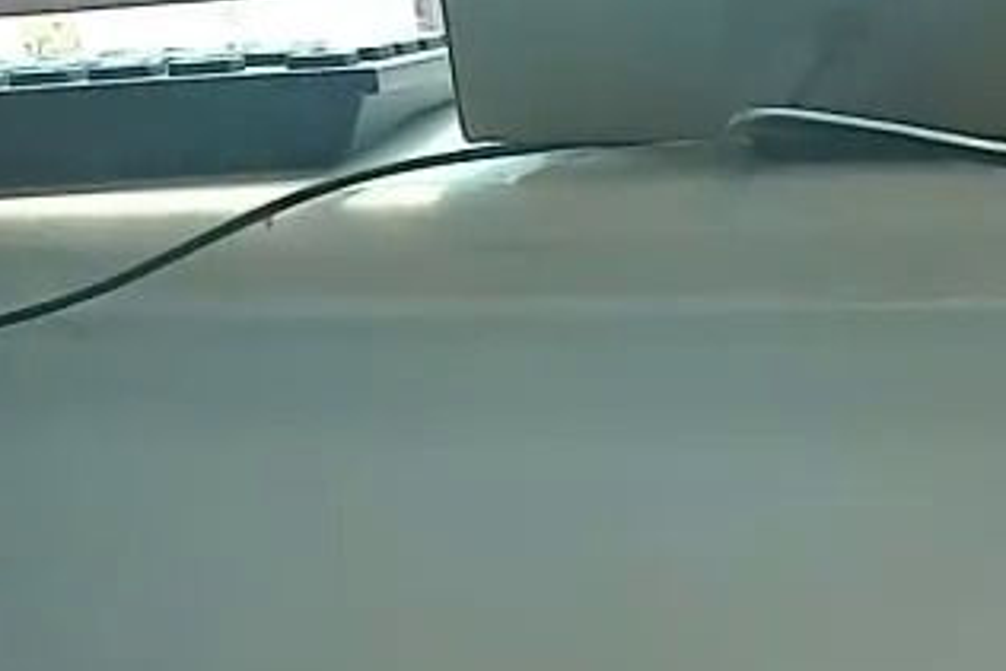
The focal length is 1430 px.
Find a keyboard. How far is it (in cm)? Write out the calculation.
Pixel: (240, 109)
Endpoints: (26, 62), (34, 189)
Size in the image = √((34 − 26)² + (189 − 62)²) = 127 px
Actual size ≈ 2.9 cm
Depth = focal length × actual size / size in the image = 1430 × 2.9 / 127 = 32.7 cm
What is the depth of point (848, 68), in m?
0.26
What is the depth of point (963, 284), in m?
0.27
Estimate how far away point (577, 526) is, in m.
0.35
